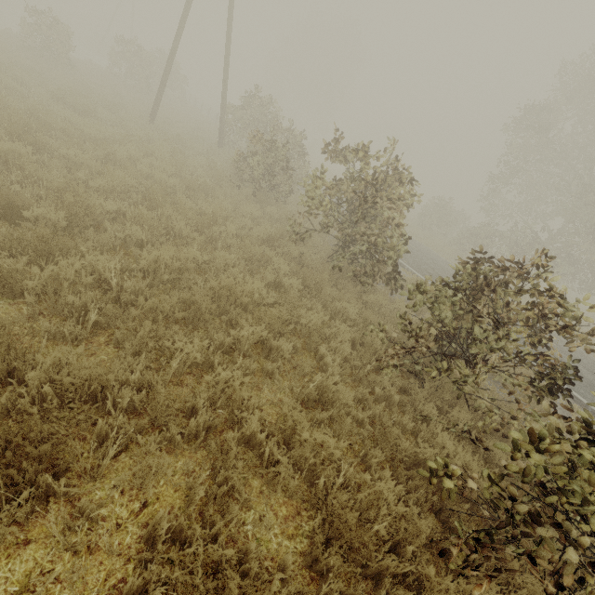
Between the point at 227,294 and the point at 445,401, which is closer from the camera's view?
the point at 227,294

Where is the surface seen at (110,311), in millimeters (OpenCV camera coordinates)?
(-2354, 181, 3738)

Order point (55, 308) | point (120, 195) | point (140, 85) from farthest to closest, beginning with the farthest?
point (140, 85) → point (120, 195) → point (55, 308)

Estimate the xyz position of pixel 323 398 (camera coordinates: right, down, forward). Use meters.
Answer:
(0.37, 1.46, 4.30)

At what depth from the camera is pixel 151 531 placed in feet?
7.56

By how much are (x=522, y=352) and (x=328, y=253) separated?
6.32 meters

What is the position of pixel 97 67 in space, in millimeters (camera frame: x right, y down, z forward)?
(-15763, -18103, 23406)

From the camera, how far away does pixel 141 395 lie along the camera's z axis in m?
3.02

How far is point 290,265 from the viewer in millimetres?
7469

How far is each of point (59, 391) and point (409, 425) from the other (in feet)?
14.2

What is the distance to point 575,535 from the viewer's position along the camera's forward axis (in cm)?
213

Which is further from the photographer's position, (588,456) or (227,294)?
(227,294)

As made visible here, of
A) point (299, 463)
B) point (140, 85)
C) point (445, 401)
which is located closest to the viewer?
point (299, 463)

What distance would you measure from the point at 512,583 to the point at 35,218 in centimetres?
786

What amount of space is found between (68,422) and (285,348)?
2.69 meters

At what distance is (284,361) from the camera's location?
4.55m

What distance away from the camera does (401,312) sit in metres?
7.83

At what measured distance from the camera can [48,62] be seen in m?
15.7

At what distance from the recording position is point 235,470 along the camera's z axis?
9.02 feet

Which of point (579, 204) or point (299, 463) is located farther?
point (579, 204)

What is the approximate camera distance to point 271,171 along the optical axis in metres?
11.2

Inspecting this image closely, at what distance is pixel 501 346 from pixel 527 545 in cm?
232
